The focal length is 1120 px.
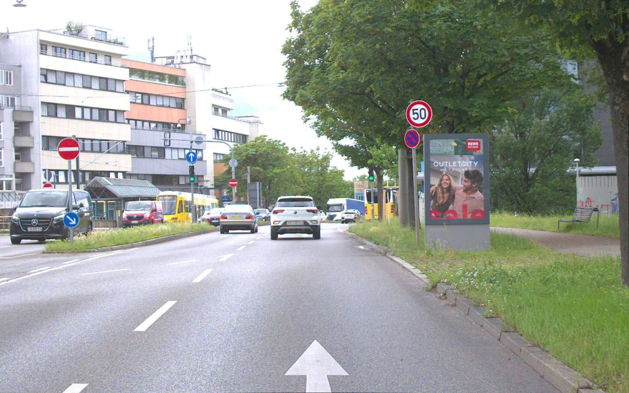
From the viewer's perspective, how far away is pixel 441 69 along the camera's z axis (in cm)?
2688

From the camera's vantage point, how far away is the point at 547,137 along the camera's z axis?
70.4 metres

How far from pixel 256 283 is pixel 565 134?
59805 mm

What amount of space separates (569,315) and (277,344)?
2.70 metres

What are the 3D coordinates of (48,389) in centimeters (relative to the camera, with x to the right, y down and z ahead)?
(-193, 143, 824)

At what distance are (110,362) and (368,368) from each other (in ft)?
7.12

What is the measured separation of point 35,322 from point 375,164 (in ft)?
134

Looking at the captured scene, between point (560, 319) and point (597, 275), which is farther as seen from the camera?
point (597, 275)

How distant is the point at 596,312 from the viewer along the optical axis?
10.2 metres

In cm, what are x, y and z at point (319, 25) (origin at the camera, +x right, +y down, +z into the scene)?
(23, -506, 3419)

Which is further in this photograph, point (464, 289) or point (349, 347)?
point (464, 289)

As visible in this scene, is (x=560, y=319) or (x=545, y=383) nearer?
(x=545, y=383)

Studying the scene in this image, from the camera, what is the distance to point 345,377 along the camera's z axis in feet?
28.7

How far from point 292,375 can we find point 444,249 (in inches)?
600

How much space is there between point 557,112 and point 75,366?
65.1 m

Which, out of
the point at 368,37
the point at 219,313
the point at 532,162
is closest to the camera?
the point at 219,313

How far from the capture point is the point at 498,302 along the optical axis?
39.0ft

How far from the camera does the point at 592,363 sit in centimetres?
835

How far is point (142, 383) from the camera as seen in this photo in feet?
27.9

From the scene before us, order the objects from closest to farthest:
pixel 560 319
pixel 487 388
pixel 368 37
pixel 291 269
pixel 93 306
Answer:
pixel 487 388, pixel 560 319, pixel 93 306, pixel 291 269, pixel 368 37

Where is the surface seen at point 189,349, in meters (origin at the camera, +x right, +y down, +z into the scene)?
(-1.12, 1.42, 10.23)

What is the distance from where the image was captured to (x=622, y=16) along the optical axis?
39.7 feet

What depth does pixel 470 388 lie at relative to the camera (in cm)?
822
